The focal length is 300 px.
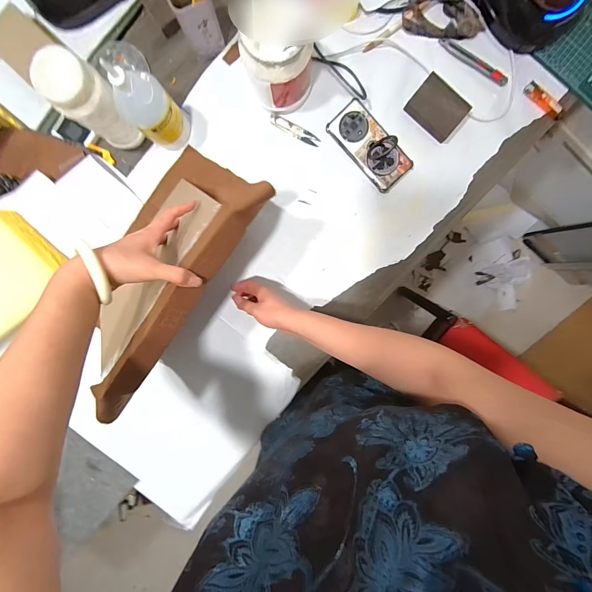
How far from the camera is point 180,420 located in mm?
677

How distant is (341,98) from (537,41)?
0.375m

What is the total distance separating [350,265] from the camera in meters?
0.617

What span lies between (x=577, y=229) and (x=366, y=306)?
4.463 ft

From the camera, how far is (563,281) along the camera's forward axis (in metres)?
1.638

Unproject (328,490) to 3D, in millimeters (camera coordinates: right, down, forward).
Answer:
(26, 154, 237)

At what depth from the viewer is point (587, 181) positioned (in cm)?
113.4

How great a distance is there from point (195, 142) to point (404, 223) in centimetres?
45.4

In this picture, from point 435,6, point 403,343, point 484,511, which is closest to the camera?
point 484,511

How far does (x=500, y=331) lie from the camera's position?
1628 millimetres

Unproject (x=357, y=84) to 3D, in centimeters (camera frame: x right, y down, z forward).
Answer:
(11.6, -40.2, 56.7)

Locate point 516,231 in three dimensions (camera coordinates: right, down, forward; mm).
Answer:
(1108, -322, 1500)

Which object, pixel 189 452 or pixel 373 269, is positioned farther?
pixel 189 452

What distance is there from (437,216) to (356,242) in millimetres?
172

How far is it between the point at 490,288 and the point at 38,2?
177.1 centimetres

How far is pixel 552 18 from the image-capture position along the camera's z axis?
525 millimetres

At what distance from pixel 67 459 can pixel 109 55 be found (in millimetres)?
848

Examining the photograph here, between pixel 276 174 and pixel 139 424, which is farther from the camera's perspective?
pixel 139 424

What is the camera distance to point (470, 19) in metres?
0.554

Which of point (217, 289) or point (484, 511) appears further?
point (217, 289)

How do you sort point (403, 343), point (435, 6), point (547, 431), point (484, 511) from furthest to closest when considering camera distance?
1. point (435, 6)
2. point (403, 343)
3. point (547, 431)
4. point (484, 511)

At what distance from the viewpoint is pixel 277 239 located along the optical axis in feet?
2.033

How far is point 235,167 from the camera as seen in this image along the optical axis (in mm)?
605
